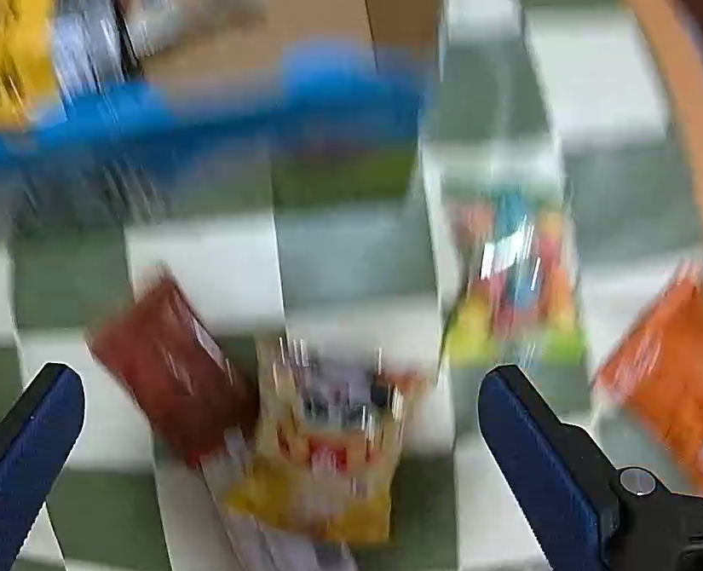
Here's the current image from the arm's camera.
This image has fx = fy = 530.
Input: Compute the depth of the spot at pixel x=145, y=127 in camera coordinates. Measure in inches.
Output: ~5.9 in.
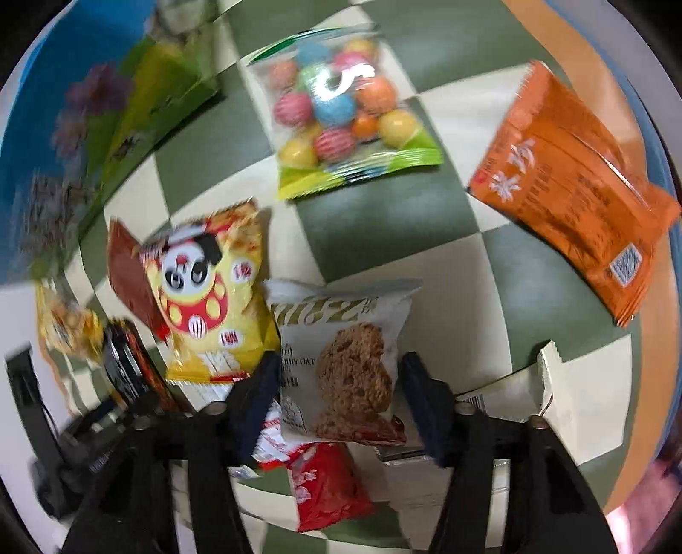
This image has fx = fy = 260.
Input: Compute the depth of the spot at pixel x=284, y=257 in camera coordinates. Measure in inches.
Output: ~5.5 in.
